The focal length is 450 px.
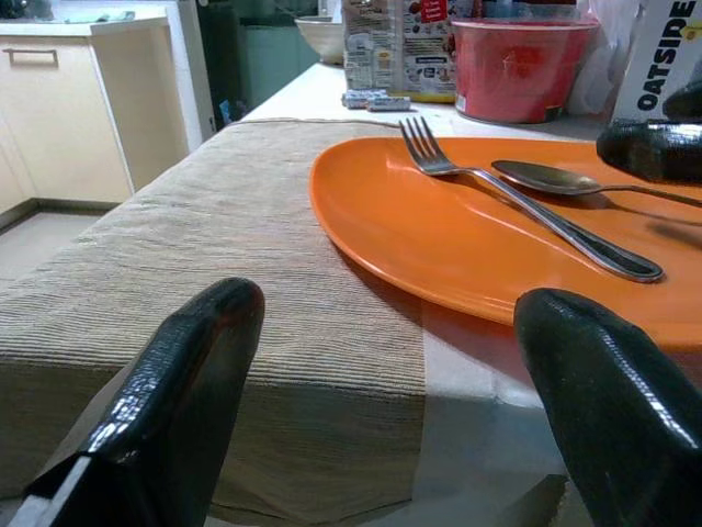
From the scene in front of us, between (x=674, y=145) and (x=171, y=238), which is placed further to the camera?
(x=171, y=238)

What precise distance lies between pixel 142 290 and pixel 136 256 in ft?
0.098

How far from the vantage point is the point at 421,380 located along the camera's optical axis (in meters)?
0.142

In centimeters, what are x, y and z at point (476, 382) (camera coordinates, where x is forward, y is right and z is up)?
(14.2, 3.8, -3.8)

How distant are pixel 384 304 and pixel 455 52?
1.124 ft

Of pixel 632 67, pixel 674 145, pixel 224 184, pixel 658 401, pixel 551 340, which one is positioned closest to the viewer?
pixel 658 401

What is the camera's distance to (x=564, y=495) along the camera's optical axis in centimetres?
15.4

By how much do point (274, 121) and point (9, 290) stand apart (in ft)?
0.903

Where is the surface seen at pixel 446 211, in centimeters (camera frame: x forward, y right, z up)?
(23.8, 4.9, 2.8)

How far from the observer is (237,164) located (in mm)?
310

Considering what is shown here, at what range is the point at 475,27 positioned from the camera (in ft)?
1.249

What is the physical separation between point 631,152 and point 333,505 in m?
0.201

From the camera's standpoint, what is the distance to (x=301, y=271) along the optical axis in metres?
0.192

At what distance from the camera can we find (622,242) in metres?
0.208

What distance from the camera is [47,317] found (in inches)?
6.53

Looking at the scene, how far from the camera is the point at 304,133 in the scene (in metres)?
0.375

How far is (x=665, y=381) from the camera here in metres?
0.062

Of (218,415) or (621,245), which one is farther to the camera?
(621,245)

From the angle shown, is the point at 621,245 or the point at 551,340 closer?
the point at 551,340

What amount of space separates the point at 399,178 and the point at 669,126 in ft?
0.447

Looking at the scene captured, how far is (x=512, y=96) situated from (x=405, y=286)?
30.9 cm

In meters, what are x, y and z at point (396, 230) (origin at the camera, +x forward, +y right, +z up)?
(0.218, 0.020, 0.016)

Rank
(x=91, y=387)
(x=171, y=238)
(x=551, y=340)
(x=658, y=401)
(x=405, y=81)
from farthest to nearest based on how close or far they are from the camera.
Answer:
(x=405, y=81)
(x=171, y=238)
(x=91, y=387)
(x=551, y=340)
(x=658, y=401)
